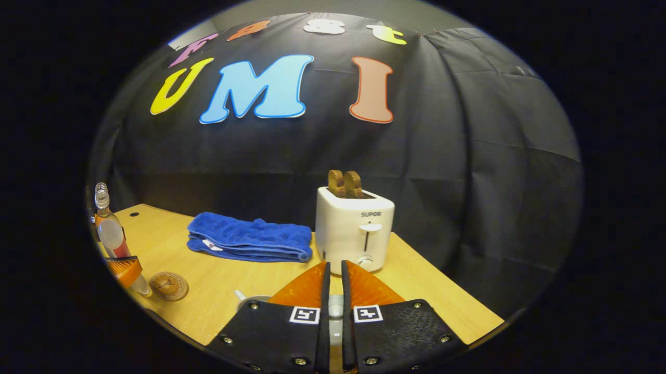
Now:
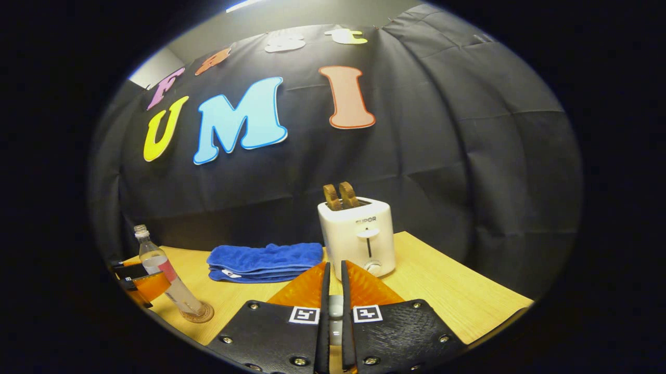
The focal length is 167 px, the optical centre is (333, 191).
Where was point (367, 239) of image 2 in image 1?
[367, 232]
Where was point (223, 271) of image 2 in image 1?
[204, 241]
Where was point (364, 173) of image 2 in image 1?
[369, 167]
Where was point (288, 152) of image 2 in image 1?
[300, 129]
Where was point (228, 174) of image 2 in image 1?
[232, 138]
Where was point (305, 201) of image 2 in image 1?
[304, 182]
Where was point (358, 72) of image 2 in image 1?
[389, 70]
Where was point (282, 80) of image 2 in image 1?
[312, 59]
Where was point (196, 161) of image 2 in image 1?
[203, 120]
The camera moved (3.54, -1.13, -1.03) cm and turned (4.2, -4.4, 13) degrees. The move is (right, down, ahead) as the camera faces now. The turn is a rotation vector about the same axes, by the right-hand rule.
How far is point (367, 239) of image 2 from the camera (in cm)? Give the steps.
Match in image 1: (367, 232)
Lens distortion: too large to triangulate
Depth by eye ≈ 26.4 cm
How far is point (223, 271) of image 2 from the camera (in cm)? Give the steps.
Match in image 1: (204, 241)
Lens distortion: too large to triangulate
Depth by eye ≈ 28.9 cm
